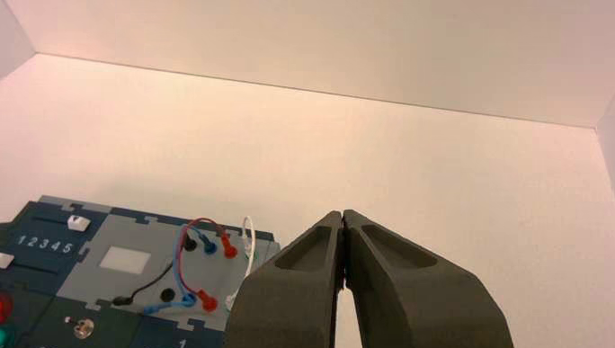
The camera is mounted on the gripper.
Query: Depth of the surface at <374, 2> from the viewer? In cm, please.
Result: 55.2 cm
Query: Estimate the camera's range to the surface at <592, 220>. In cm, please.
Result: 49.5 cm
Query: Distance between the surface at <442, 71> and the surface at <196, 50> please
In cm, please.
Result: 44.4 cm
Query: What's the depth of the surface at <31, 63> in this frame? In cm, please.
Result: 82.0 cm
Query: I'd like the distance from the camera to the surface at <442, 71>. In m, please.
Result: 0.602 m
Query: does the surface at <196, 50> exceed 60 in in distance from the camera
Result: No
